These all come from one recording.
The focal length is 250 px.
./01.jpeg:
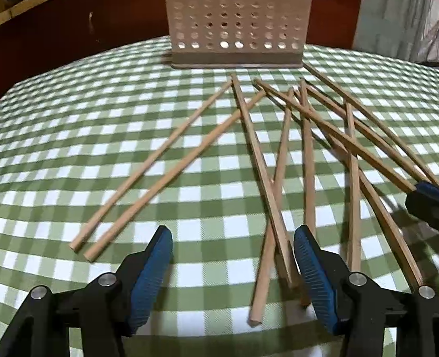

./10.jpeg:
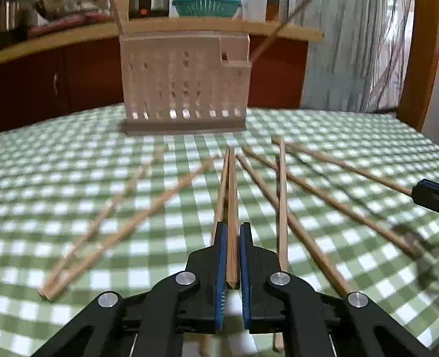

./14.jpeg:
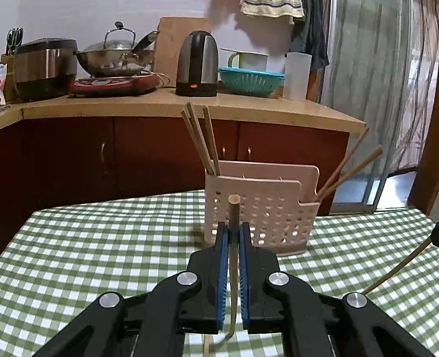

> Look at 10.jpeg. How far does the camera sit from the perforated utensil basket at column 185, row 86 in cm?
32.1cm.
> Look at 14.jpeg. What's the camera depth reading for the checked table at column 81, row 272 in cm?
32.6cm.
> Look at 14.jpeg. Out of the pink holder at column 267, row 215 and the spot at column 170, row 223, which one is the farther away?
The spot at column 170, row 223.
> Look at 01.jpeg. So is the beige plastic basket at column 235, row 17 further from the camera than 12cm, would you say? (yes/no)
Yes.
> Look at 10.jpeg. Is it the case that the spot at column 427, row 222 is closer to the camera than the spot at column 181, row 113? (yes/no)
Yes.
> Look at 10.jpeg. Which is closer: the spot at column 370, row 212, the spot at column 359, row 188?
The spot at column 370, row 212.
